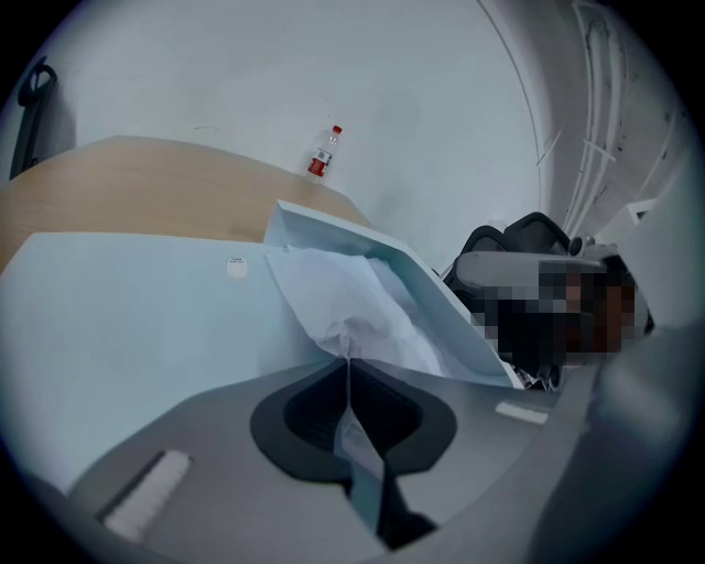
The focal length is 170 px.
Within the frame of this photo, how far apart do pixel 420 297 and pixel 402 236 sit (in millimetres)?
896

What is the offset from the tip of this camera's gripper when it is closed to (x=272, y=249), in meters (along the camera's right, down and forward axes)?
(-0.091, -0.085, 0.057)

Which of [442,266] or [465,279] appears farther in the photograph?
[442,266]

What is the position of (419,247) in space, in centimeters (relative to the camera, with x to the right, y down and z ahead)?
(51.2, -23.8, 116.6)

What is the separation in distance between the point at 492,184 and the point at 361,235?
149.1 centimetres

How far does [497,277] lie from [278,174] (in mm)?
600

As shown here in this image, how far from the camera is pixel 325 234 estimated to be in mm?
184

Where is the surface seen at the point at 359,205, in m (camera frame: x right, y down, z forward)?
(0.048, -0.366, 0.781)

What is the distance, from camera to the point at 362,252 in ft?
0.703

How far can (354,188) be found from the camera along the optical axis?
0.711 meters

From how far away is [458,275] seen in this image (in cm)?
10.5

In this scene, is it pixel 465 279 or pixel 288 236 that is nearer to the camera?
pixel 465 279

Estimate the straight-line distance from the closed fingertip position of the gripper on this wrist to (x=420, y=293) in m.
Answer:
0.148

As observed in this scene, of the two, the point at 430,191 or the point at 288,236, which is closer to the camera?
the point at 288,236

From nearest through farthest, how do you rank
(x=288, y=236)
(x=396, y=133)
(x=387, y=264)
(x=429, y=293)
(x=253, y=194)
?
1. (x=288, y=236)
2. (x=429, y=293)
3. (x=387, y=264)
4. (x=253, y=194)
5. (x=396, y=133)

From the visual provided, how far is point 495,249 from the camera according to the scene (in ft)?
1.647

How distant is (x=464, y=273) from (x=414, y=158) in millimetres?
856

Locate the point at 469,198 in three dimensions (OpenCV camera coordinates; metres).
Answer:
(0.869, -0.585, 0.983)

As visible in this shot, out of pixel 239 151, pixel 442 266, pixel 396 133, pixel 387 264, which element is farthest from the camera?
pixel 442 266

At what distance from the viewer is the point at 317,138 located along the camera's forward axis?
1.669 ft

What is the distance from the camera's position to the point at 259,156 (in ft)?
1.597

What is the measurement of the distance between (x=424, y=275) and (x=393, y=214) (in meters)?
0.771

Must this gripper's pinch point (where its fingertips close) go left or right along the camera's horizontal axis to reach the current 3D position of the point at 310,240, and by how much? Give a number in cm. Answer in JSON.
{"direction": "left", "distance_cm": 5.3}

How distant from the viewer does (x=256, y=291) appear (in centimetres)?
13.9

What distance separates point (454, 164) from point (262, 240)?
109.7 cm

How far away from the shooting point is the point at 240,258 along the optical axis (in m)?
0.144
